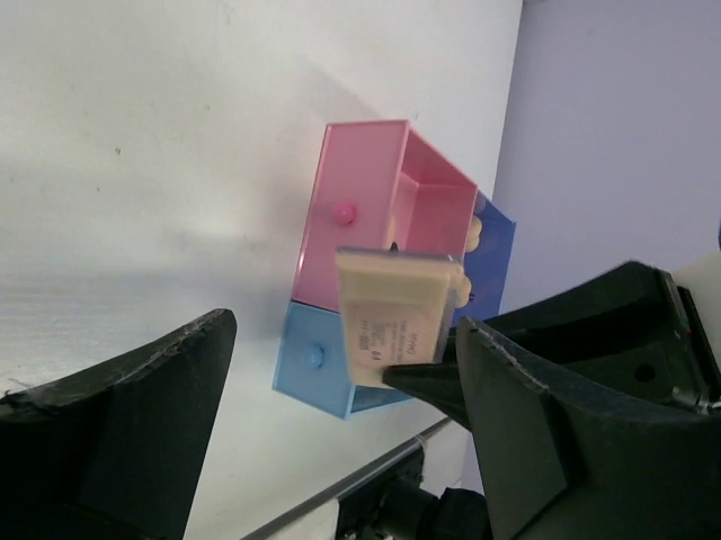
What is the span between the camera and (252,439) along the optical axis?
0.35 metres

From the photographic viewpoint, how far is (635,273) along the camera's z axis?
181mm

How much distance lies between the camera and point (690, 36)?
2.032ft

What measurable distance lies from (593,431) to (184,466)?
96 mm

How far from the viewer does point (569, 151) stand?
70.3 cm

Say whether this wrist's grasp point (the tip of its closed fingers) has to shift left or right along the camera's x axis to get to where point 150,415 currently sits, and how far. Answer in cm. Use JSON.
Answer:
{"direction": "left", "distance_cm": 3.9}

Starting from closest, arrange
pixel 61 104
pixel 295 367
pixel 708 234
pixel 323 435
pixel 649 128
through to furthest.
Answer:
pixel 61 104 < pixel 295 367 < pixel 323 435 < pixel 708 234 < pixel 649 128

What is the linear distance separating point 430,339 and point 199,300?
0.17m

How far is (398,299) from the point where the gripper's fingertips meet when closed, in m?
0.03

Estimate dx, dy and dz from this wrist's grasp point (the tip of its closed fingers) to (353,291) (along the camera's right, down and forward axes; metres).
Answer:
(0.003, -0.010, 0.024)

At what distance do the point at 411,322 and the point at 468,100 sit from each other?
1.615ft

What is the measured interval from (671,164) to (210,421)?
2.383ft

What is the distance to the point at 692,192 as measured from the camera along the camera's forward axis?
0.61 m

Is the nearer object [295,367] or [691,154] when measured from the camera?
[295,367]

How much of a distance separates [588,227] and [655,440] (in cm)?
72.0

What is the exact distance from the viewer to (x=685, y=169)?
618mm

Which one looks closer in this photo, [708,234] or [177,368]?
[177,368]

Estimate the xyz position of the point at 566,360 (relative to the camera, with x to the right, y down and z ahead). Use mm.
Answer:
(96, 40, 205)

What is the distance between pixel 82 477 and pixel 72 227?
0.608ft

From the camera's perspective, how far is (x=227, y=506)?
1.103ft

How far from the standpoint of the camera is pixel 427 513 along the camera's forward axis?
0.50 m

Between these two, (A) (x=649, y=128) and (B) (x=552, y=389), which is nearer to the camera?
(B) (x=552, y=389)

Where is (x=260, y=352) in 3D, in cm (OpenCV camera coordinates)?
(-7.7, 6.1, 34.1)

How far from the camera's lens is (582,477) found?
6.5 centimetres

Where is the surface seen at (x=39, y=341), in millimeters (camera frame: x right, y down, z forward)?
(-157, 33, 214)

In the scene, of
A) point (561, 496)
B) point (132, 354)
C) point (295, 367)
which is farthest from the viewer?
point (295, 367)

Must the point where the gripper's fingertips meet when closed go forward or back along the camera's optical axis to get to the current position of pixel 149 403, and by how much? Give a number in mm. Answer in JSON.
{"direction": "back", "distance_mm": 56}
